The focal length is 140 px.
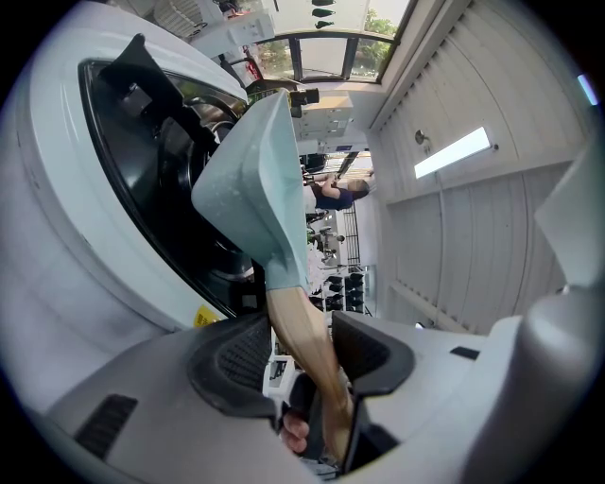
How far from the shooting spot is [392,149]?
2555 millimetres

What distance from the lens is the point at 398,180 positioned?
2.649m

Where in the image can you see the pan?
[252, 180]

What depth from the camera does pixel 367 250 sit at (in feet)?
14.109

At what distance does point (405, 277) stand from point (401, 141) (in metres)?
2.958

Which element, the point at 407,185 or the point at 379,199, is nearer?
the point at 407,185

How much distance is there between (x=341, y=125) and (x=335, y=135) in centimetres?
35.0

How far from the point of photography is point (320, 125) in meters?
2.186

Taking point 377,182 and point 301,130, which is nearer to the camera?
point 301,130

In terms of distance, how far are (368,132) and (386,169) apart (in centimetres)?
111.0

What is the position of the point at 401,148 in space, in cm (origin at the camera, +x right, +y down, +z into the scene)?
(204.6, -191.8, 226.4)

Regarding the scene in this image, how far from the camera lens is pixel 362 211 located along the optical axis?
4201 mm

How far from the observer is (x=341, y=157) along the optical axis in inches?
159.05

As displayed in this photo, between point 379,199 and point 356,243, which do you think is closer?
point 379,199

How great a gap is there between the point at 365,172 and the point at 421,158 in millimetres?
2539

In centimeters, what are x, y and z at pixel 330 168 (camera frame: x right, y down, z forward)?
(94.4, -239.3, 428.6)

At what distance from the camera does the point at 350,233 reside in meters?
4.263

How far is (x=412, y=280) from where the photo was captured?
2558 mm
